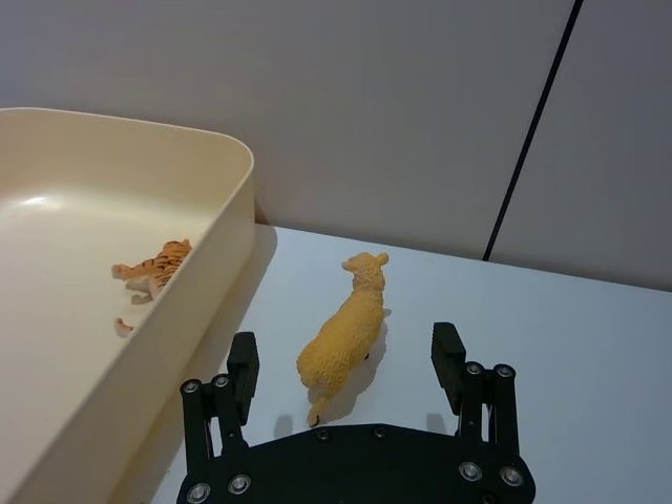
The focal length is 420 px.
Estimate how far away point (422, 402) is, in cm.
24.0
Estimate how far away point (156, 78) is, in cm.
29.2
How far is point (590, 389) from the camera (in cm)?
24.6
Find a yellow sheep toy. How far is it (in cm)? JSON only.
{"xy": [352, 316], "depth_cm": 21.5}
